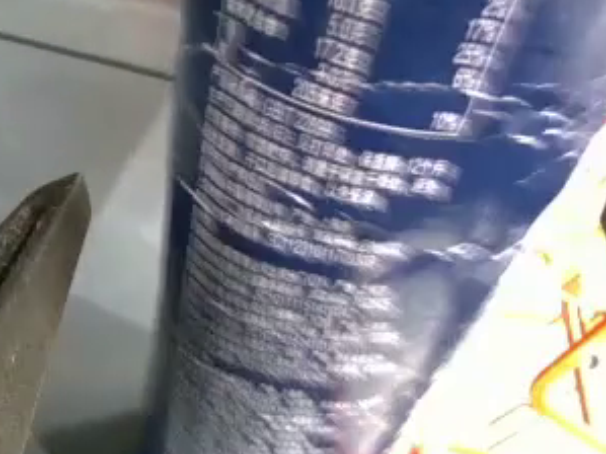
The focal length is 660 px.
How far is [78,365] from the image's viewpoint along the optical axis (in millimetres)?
214

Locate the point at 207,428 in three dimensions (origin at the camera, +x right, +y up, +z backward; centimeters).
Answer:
(-1.8, -3.7, -12.2)

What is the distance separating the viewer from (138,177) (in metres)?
0.285

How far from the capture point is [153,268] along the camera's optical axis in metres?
0.251

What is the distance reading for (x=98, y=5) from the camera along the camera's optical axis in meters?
0.381

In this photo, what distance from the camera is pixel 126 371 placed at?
0.217 m

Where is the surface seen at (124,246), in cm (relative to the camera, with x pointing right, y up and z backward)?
(-6.9, -0.8, -25.5)

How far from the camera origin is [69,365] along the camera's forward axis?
0.214 m

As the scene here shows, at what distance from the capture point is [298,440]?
118 mm

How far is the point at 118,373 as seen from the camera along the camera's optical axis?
21.6cm

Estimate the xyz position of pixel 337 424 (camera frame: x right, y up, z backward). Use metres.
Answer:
(0.006, -0.035, -0.115)

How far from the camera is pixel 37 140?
289mm
